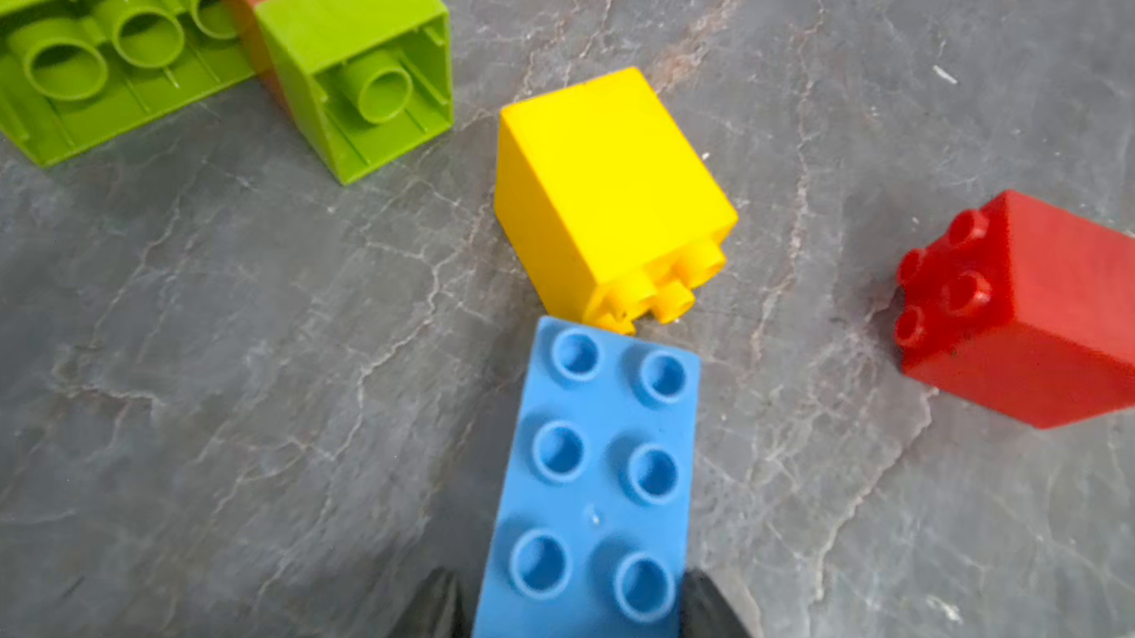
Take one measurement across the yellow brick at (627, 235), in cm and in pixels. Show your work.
Real span ≈ 4.9 cm
Edge pixels: (550, 93), (673, 320)
Span in pixels = √((673 - 550)² + (320 - 93)²) = 258 px
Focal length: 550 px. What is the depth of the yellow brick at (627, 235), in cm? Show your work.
Distance = focal length · real span / span in pixels = 550 · 4.9 / 258 = 10.4 cm
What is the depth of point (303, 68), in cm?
10.0
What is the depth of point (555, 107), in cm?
10.7
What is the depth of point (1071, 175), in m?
0.173
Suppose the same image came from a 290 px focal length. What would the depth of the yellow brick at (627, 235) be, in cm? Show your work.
Distance = focal length · real span / span in pixels = 290 · 4.9 / 258 = 5.5 cm
